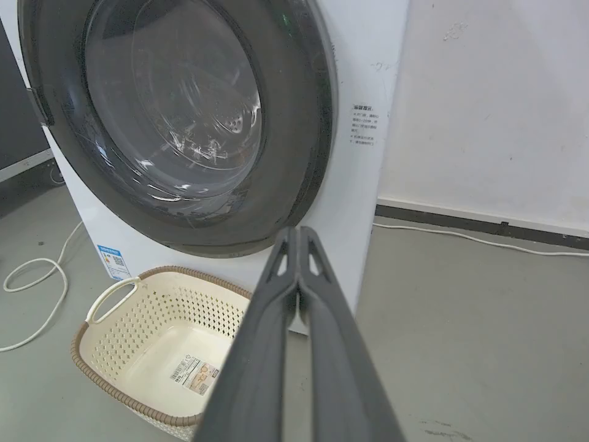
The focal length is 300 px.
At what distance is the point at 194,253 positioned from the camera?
0.530 metres

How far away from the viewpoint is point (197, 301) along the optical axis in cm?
64.2

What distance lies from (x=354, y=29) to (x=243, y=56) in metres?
0.147

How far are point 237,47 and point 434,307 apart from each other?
0.697m

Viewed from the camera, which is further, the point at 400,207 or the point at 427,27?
the point at 400,207

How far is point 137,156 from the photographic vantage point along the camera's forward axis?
0.528m

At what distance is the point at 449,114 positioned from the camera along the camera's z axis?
807 mm

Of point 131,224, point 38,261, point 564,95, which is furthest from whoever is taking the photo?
point 38,261

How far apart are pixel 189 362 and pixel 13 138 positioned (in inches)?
41.74

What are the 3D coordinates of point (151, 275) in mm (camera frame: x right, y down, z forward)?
(-295, 112, 609)

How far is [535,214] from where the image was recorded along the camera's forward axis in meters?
0.880

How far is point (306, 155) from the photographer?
1.174 feet

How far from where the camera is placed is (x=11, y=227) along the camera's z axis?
1.015m

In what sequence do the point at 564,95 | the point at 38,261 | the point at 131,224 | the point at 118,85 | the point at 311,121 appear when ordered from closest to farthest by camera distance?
the point at 311,121 < the point at 118,85 < the point at 131,224 < the point at 564,95 < the point at 38,261

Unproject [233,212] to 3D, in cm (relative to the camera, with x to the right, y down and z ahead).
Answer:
(-9.4, -1.3, 45.6)

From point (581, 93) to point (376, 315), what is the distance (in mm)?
733

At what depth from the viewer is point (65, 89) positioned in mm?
453

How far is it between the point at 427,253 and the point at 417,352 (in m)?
0.343

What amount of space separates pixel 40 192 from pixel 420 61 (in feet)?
4.934

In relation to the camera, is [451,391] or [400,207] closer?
[451,391]

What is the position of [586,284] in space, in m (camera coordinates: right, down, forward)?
(0.783, 0.170, 0.780)

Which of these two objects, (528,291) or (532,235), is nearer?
(528,291)

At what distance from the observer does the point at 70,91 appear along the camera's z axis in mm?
456
